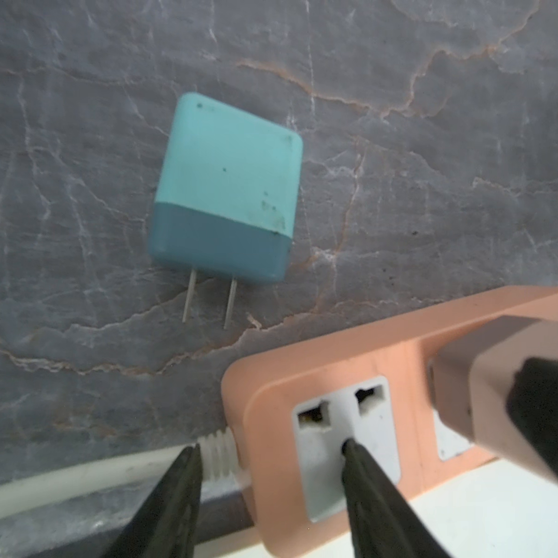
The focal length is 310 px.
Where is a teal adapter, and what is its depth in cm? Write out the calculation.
Location: (222, 223)
Opposite edges: (154, 200), (293, 224)
Apparent size = √((293 - 154)² + (224 - 200)²) = 141 px
Physical size ≈ 4.0 cm
Distance from the camera = focal length × physical size / apparent size = 310 × 4.0 / 141 = 8.8 cm
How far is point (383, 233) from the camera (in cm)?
13.7
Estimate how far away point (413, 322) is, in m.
0.120
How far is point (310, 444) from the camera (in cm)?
9.0
